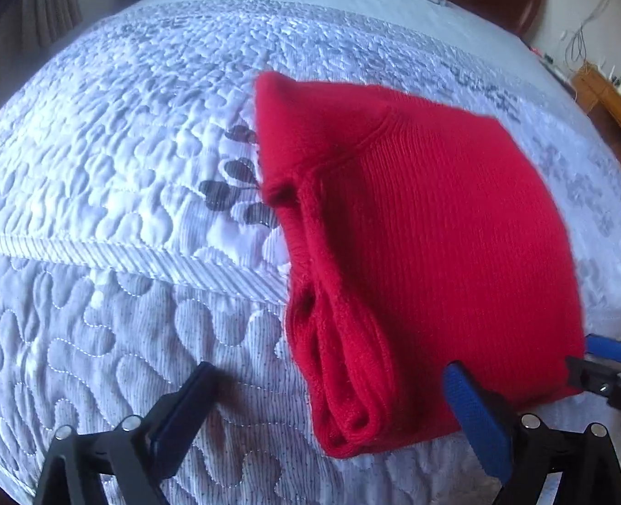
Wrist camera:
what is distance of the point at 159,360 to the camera 10.4 centimetres
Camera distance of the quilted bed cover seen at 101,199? 13.6 centimetres
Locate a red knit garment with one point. 422,255
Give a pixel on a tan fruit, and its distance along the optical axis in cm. I don't see any tan fruit in this image.
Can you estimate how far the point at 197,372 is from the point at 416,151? 16.5 centimetres
